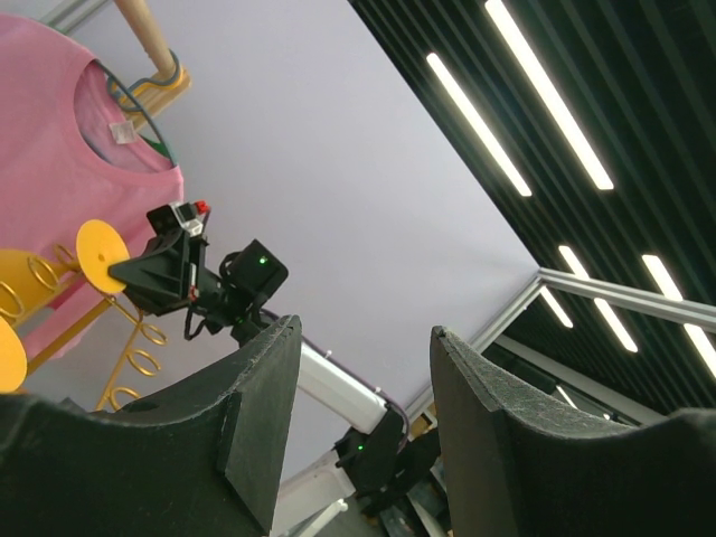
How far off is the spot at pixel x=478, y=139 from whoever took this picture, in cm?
Approx. 318.8cm.

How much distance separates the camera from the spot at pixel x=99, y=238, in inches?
Approx. 16.8in.

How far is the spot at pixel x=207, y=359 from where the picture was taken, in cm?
Approx. 89.5cm.

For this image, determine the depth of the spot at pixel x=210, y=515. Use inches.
Approx. 2.8in.

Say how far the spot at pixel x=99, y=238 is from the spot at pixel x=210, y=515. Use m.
Approx. 0.435m.

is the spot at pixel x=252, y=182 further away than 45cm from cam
Yes.

